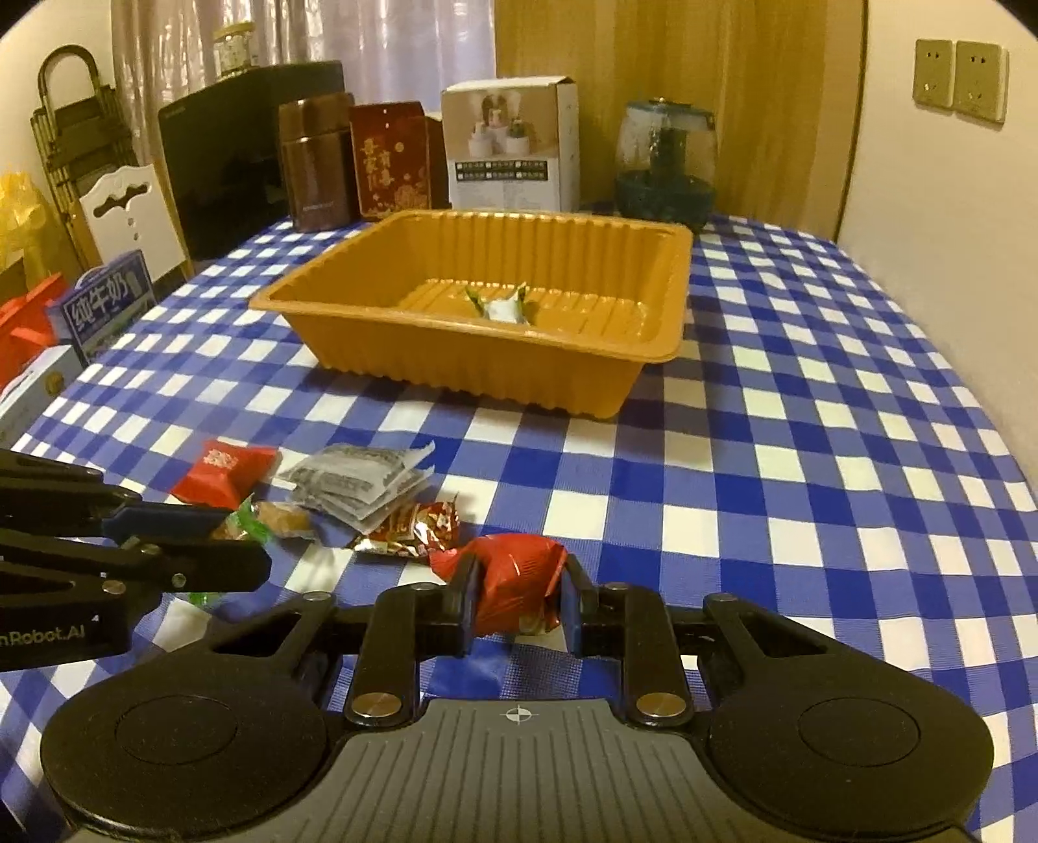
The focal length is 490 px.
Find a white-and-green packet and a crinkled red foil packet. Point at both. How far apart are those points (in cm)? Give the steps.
White-and-green packet: at (503, 306), depth ≈ 33.2 cm
Crinkled red foil packet: at (513, 578), depth ≈ 12.7 cm
Gap across the image ≈ 13.5 cm
Depth gap = 33.2 − 12.7 = 20.5 cm
Straight-line distance = √(gap across the image² + depth gap²) = √(13.5² + 20.5²) = 24.5 cm
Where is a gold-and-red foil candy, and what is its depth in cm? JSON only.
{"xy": [409, 522], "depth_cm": 20.1}
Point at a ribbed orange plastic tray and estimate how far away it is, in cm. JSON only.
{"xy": [494, 362], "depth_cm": 26.2}
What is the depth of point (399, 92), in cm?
119.7
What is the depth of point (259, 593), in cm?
19.5
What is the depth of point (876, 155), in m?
0.41
